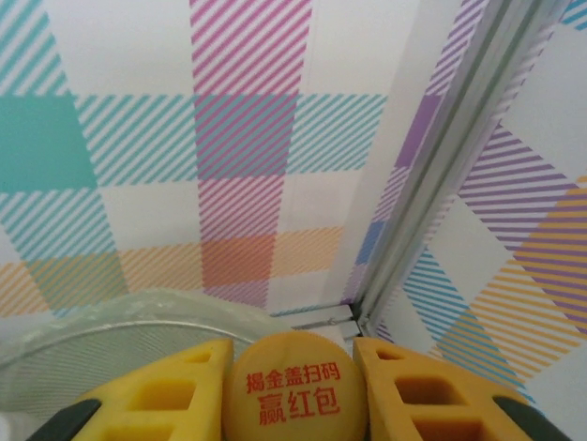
I need to know: is point <142, 349> nearer the camera than point <332, 258> is? Return a boolean. true
Tell me how far into the scene point <482, 264> sits, measured from the camera. about 15.1 inches
When you look at this picture and think about how far things are from the camera, which would you say is nearer, point <361, 202> or point <25, 76>? point <25, 76>
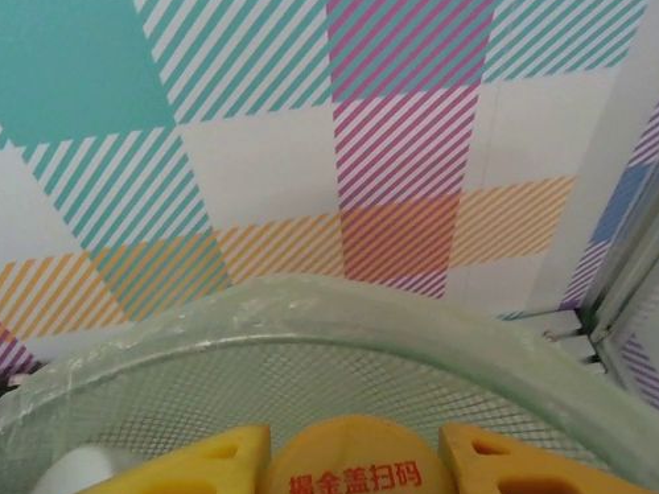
I need to know: is point <414, 390> nearer the camera than point <95, 143> is? Return a boolean. true
Tell me how far into the scene point <349, 175> sits, measured from the camera. about 13.3 inches
When you look at this picture and think about how far things are from the camera, which would you say is nearer, point <395, 52> or point <160, 255>? point <395, 52>
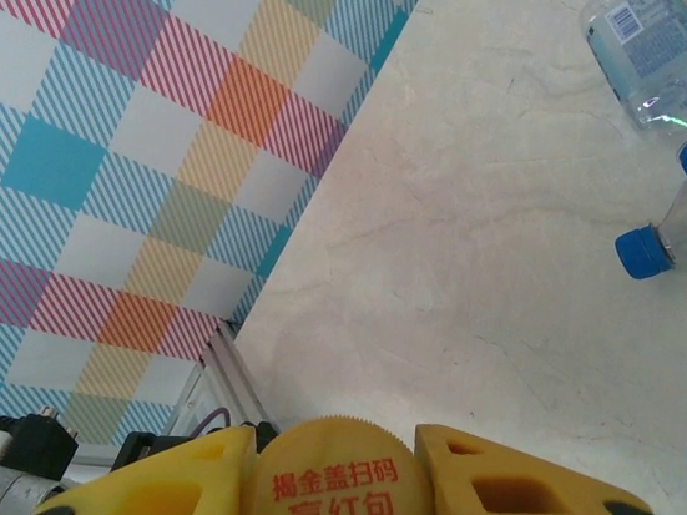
I need to know: is point <243, 48> nearer the camera than point <547, 263> is? Return a boolean. false
Tell me how far into the scene point <129, 496> sits, measured from the camera. about 2.6 inches
When you look at this picture and think about how far things are from the camera, which would you say is nearer, point <606, 466> or point <373, 475>? point <373, 475>
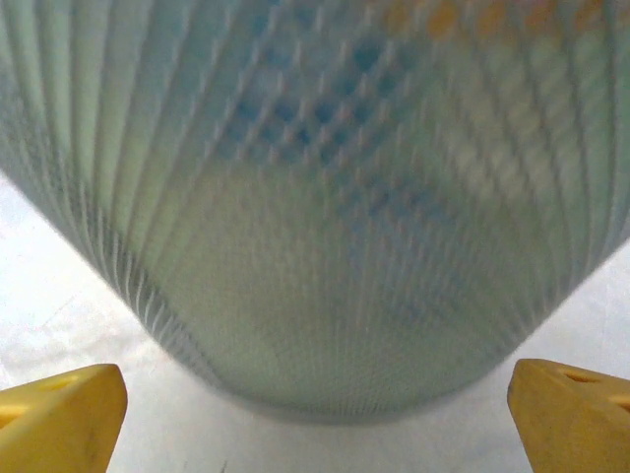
Tell me how far into the scene point <530, 429> sits, measured from the camera. about 3.4 inches
When you look at this picture and think about how far things are from the camera, which would you say is nearer, point <601, 324> or point <157, 234>? point <157, 234>
